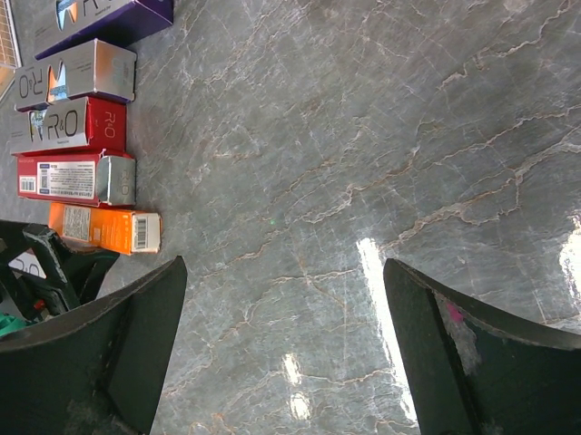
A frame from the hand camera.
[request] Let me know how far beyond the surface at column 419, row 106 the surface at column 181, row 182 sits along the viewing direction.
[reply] 116 millimeters
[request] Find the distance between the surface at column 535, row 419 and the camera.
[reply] 63 millimeters
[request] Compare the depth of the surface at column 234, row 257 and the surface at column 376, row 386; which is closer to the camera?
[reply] The surface at column 376, row 386
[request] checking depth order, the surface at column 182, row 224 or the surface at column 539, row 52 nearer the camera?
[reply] The surface at column 539, row 52
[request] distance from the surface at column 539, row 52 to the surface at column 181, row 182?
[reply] 272 millimeters
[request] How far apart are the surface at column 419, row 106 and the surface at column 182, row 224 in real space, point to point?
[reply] 220 millimeters
